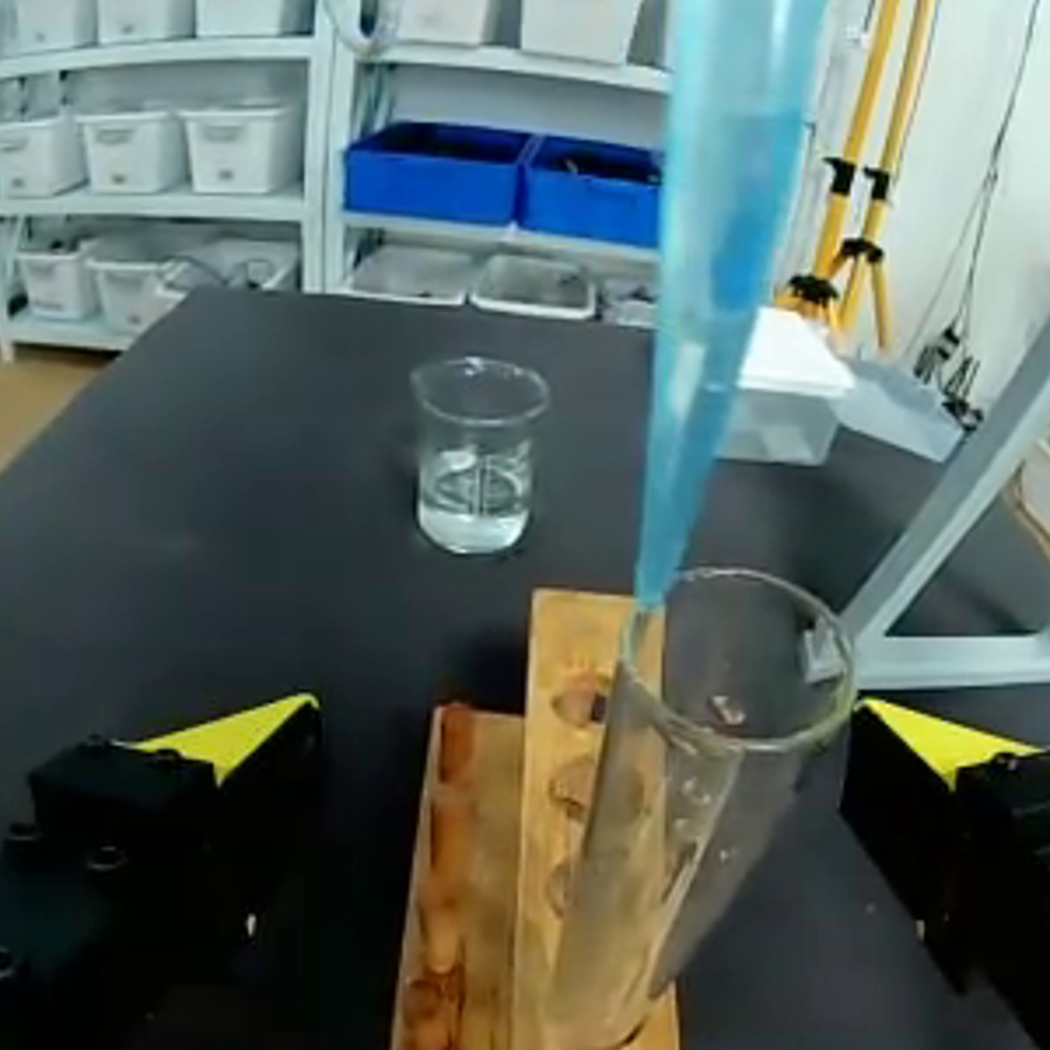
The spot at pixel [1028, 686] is 0.0 centimetres above the table.
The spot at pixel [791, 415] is 3.6 centimetres above the table.
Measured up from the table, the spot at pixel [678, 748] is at 20.2 centimetres.
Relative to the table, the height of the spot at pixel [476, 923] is 2.6 centimetres.
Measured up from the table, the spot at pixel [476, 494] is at 4.0 centimetres.
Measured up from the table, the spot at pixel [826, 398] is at 5.2 centimetres.
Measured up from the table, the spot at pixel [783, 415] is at 3.5 centimetres.
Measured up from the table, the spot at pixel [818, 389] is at 5.8 centimetres.
